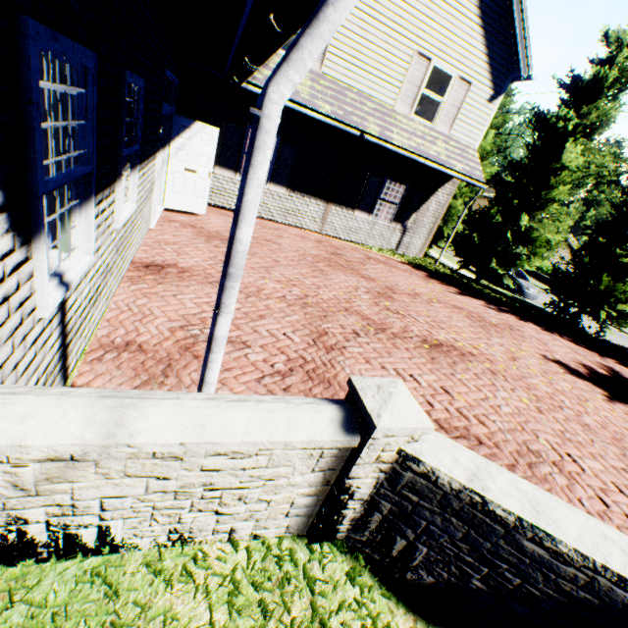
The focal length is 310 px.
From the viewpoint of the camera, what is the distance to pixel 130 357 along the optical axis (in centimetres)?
339

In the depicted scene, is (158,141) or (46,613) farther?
(158,141)

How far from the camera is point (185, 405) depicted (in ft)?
5.64

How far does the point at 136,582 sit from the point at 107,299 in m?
3.05

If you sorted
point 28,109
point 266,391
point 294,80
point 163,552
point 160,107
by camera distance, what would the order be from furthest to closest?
point 160,107 → point 266,391 → point 163,552 → point 28,109 → point 294,80

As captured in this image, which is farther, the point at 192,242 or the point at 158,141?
the point at 192,242

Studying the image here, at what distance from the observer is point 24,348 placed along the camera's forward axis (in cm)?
193

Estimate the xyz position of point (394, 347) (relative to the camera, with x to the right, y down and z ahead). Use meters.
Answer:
(1.35, 0.57, 5.25)

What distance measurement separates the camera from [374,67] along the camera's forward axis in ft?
31.1

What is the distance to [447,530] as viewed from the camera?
7.09ft

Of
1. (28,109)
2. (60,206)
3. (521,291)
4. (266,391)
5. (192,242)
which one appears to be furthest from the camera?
(521,291)

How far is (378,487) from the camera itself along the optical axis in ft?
7.48

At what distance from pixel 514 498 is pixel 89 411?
247 cm

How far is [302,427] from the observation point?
1908mm

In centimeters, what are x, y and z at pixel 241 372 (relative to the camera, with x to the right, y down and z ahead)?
(-85, 68, 368)

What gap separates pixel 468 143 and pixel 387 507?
42.7 ft

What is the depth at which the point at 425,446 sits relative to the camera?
2.09m

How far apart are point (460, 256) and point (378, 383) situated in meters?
20.1

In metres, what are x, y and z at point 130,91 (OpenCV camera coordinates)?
(-2.26, -2.73, 3.86)

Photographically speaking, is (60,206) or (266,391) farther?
(266,391)

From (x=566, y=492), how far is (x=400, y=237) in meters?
10.7

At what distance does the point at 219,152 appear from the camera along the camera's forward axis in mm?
9523

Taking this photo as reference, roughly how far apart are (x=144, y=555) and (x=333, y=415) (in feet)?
4.98
